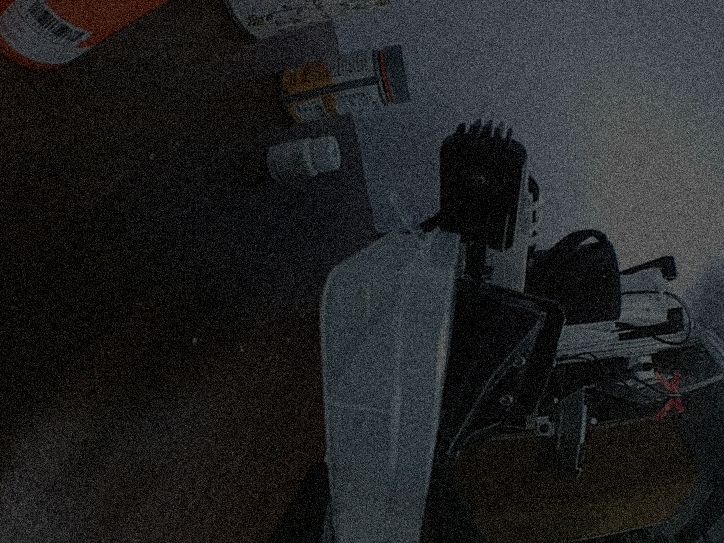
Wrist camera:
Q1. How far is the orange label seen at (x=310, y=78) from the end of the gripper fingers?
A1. Around 28.9cm, I'd say.

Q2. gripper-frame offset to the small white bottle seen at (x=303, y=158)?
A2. The move is 5.1cm to the left, 6.1cm up and 20.6cm forward.

